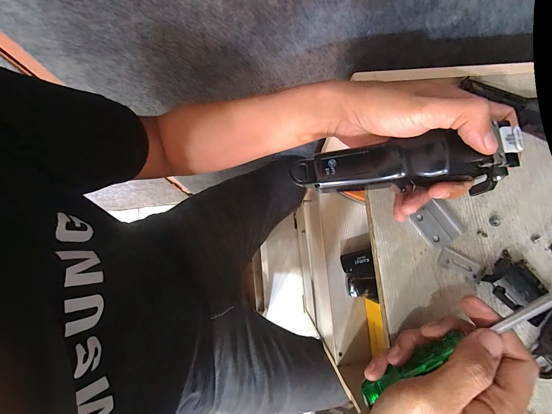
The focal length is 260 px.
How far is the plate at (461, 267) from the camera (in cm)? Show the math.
Edge pixels: (440, 254), (482, 275)
Actual size ~ 4.4 cm
Size in the image = sqrt((482 - 440)**2 + (275 - 254)**2) = 47 px
Depth = focal length * actual size / size in the image = 260 * 4.4 / 47 = 24.3 cm
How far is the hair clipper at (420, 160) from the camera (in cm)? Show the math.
Edge pixels: (289, 174), (518, 155)
Actual size ~ 19.3 cm
Size in the image = sqrt((518 - 289)**2 + (174 - 155)**2) = 230 px
Depth = focal length * actual size / size in the image = 260 * 19.3 / 230 = 21.8 cm
